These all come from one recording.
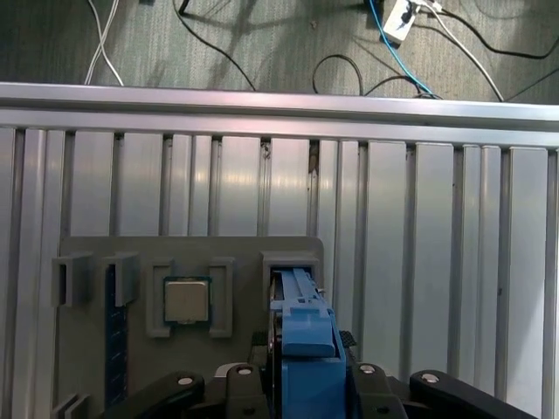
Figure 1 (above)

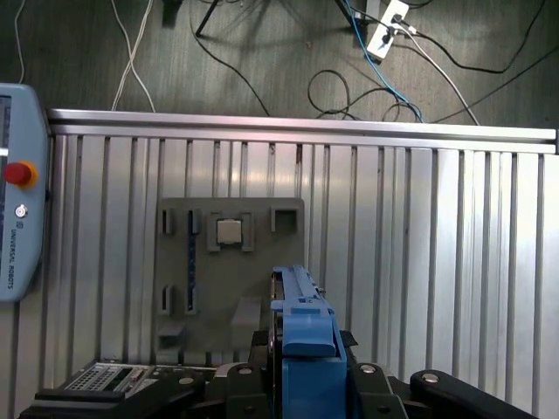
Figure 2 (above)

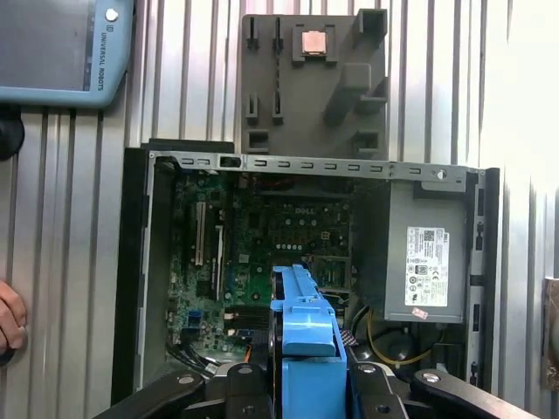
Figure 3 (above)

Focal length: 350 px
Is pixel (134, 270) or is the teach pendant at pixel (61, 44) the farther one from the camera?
teach pendant at pixel (61, 44)
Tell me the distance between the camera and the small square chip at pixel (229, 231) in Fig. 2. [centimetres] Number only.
48.0
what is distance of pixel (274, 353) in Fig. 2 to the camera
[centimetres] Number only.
12.6
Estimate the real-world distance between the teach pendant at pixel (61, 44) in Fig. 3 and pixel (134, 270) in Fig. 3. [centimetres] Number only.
36.0
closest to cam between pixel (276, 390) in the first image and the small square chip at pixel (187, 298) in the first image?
pixel (276, 390) in the first image
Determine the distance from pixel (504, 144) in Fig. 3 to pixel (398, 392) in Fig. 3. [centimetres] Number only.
52.2
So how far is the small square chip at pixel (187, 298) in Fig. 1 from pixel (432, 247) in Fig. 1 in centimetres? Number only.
20.0
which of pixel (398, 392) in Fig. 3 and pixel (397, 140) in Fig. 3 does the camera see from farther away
pixel (397, 140) in Fig. 3
